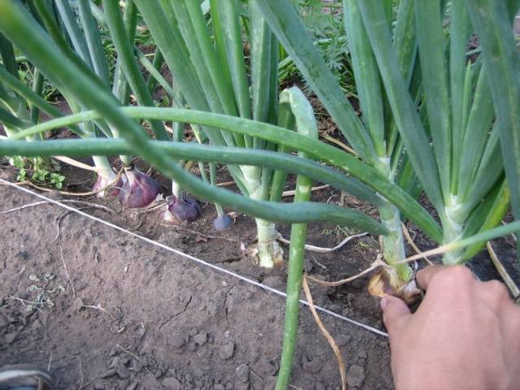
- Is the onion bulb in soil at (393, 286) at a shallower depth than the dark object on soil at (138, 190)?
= Yes.
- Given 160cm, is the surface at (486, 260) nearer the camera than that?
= Yes.
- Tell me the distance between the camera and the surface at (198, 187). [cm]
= 42.9
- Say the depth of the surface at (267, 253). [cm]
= 77.2
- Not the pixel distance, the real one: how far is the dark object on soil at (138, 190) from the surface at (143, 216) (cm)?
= 3.1
